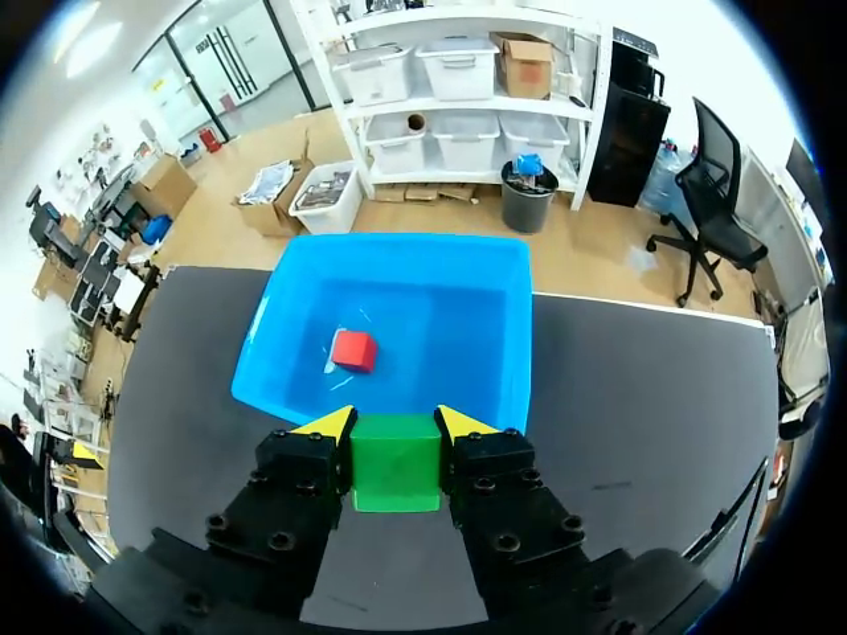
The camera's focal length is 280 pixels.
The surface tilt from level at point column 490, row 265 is 88 degrees.
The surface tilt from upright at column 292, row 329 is 7 degrees.
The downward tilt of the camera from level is 63 degrees.
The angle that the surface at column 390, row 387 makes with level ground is 0 degrees.
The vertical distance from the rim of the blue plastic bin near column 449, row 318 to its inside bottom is 7.0 centimeters.
